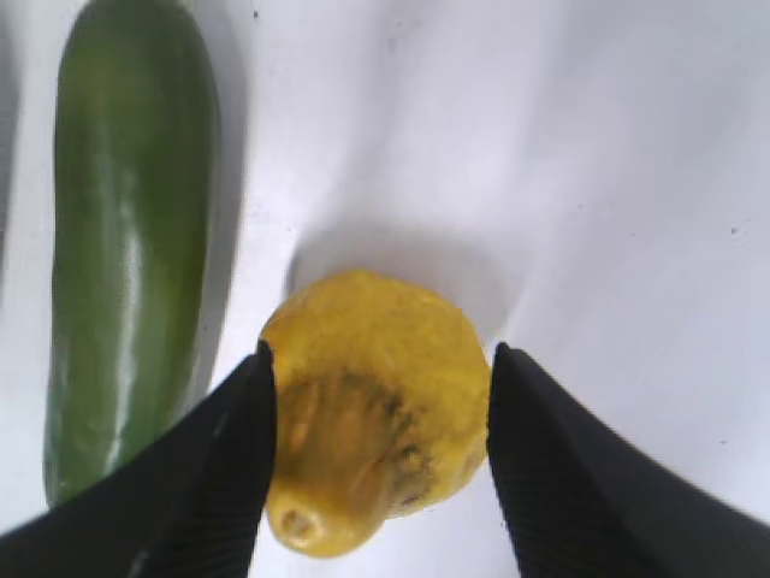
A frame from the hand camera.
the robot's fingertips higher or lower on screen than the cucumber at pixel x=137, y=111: lower
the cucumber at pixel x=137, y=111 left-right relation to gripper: left
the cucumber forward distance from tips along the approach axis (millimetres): 43
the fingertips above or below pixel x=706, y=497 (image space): above
